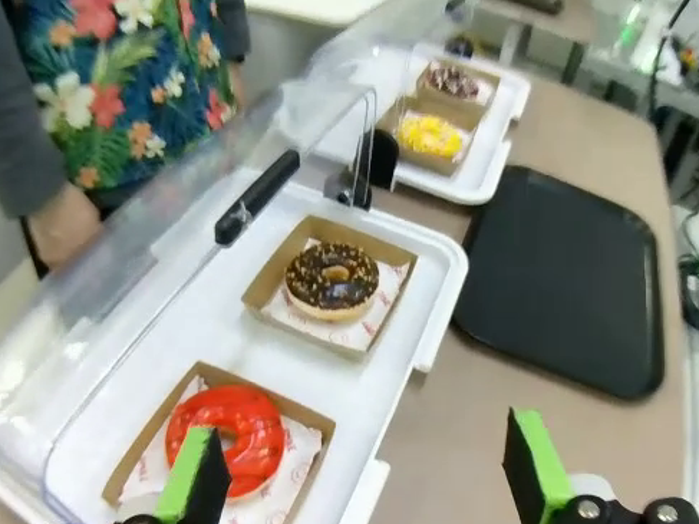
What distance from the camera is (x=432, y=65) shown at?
893 millimetres

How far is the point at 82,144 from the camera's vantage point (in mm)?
546

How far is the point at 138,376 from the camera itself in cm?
43.6

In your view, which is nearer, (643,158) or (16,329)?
(16,329)

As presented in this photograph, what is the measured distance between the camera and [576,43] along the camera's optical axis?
1.51 meters

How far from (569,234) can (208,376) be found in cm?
49.1

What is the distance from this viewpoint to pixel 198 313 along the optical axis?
19.49 inches

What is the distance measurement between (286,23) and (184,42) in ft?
2.31

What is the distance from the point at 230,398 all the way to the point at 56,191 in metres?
0.33

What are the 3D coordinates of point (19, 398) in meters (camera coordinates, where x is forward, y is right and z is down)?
(0.253, -0.192, 0.078)

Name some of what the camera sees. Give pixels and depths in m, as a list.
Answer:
- red donut (244, 432): 0.373 m

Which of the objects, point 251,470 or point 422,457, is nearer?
point 251,470

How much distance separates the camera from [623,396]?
470 millimetres

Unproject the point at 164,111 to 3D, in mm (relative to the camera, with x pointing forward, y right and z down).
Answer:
(615, -234, -193)

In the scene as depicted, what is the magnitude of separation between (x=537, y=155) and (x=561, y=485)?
0.76m

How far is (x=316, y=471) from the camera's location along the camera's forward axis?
0.38 m

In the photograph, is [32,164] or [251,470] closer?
[251,470]

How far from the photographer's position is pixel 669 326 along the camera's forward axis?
0.55 m
